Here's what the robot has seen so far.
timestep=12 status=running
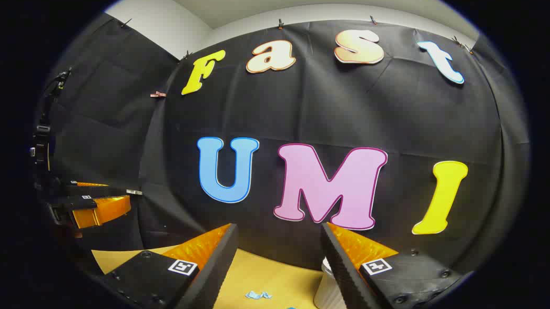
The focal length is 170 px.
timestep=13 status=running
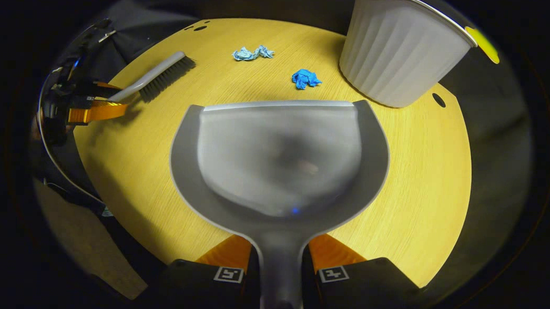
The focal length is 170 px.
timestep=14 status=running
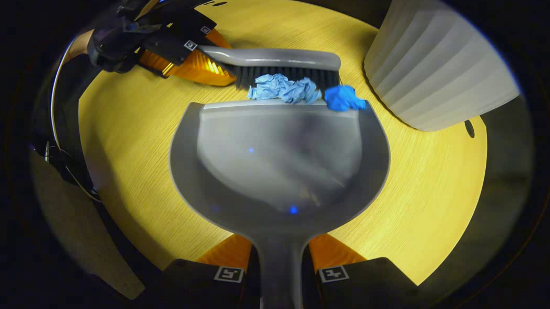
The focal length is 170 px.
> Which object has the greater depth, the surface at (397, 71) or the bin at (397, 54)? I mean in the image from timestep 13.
the surface at (397, 71)
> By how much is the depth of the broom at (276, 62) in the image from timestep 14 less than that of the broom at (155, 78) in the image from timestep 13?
90mm
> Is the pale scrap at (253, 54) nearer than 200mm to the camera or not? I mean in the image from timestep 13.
no
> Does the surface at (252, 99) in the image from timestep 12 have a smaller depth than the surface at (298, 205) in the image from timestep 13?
no
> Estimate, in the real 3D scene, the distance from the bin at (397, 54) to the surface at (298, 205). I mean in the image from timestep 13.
252mm
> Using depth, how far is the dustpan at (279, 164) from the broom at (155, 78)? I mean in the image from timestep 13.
331mm
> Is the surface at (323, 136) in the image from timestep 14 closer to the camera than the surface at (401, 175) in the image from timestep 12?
yes
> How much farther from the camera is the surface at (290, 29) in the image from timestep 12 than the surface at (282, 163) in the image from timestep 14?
479mm
